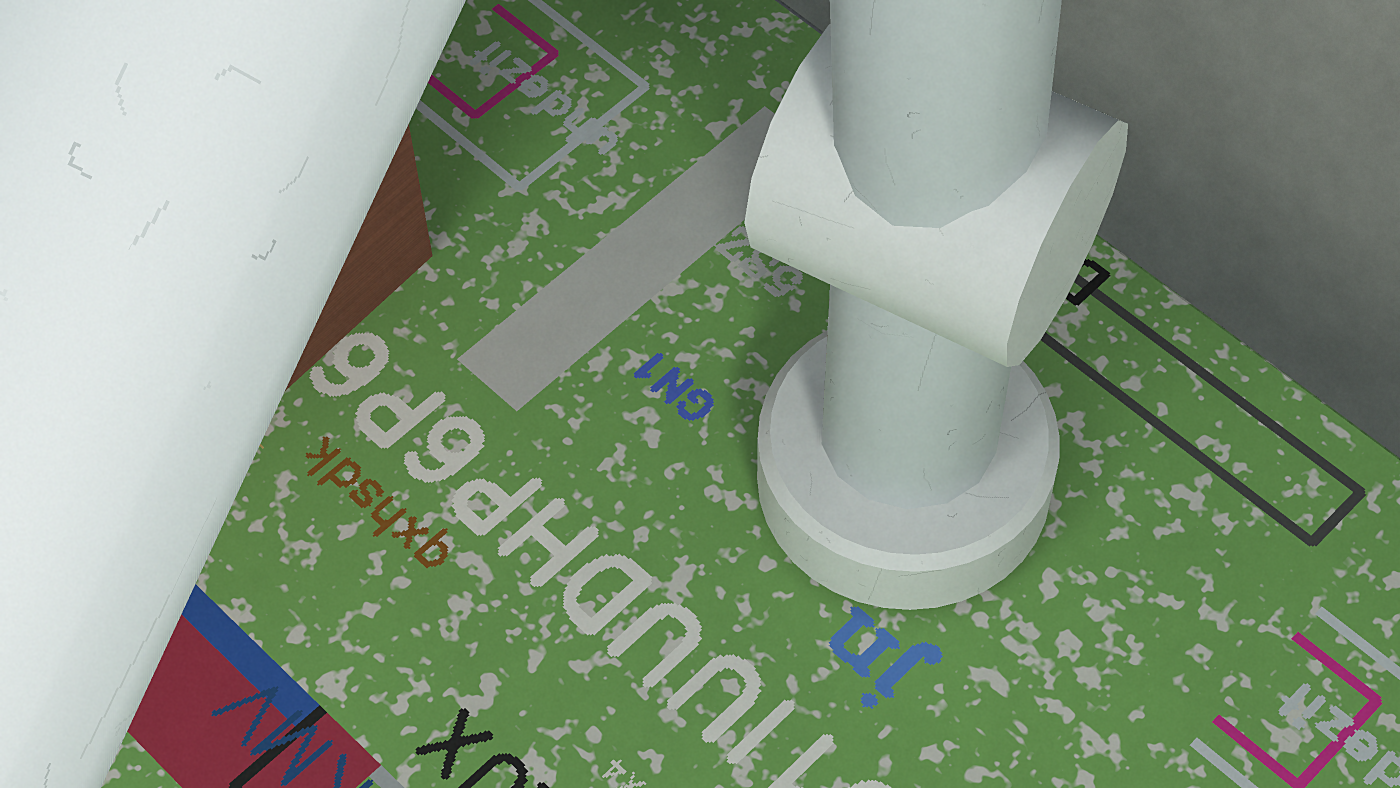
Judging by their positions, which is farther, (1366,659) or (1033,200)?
(1366,659)

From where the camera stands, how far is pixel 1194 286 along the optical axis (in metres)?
1.51

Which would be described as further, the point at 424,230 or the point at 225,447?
the point at 424,230

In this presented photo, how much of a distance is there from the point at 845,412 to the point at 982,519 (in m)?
0.06

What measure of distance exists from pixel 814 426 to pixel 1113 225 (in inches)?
29.25

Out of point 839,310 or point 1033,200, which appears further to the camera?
point 839,310

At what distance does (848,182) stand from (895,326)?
0.06 metres

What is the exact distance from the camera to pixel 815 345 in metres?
0.85

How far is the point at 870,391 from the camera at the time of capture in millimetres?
764

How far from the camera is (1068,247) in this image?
70.6cm

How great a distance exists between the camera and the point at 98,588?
0.880ft

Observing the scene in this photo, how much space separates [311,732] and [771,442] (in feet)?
0.58

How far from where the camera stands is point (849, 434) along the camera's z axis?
79.5 centimetres

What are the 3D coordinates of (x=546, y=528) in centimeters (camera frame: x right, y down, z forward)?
(-5.2, 4.5, 85.3)

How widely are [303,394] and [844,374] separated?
0.21 meters

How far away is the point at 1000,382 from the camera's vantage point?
77.6 centimetres

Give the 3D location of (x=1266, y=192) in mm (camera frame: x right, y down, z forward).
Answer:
(313, -111, 1399)

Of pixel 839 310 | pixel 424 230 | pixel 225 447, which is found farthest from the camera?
pixel 424 230

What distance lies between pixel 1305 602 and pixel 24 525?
0.64 meters

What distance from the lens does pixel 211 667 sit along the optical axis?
0.83m

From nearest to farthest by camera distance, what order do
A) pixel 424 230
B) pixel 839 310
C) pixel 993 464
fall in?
pixel 839 310
pixel 993 464
pixel 424 230

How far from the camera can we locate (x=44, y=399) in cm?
26.1

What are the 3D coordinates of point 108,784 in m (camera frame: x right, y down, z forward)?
(-0.188, 0.124, 0.807)
